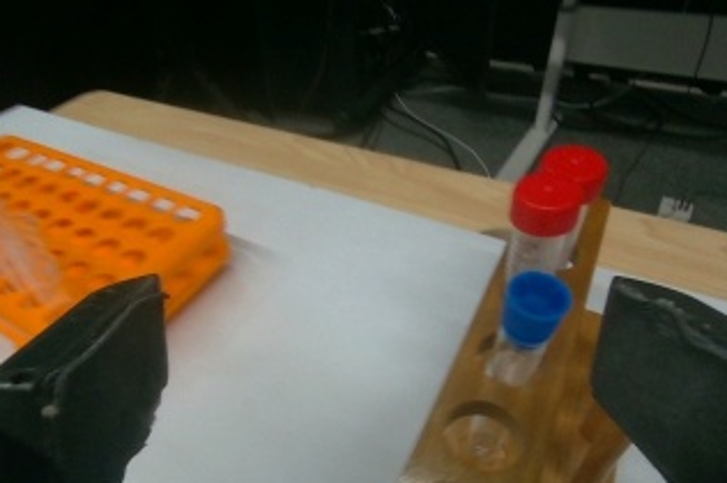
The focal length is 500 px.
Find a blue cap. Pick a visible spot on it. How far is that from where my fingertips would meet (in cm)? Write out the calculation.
Where the fingertips would meet: at (367, 302), depth ≈ 11.2 cm
Blue cap: at (537, 290), depth ≈ 13.3 cm
Ahead = object depth - fingertip depth = 13.3 - 11.2 = 2.1 cm
Right of the fingertips ≈ 4.7 cm
Down from the fingertips ≈ -0.2 cm
Total distance = sqrt(ahead^2 + right^2 + down^2) = sqrt(2.1^2 + 4.7^2 + (-0.2)^2) = 5.2 cm
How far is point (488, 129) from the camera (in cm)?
168.0
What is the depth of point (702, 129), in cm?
156.6
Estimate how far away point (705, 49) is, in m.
1.251
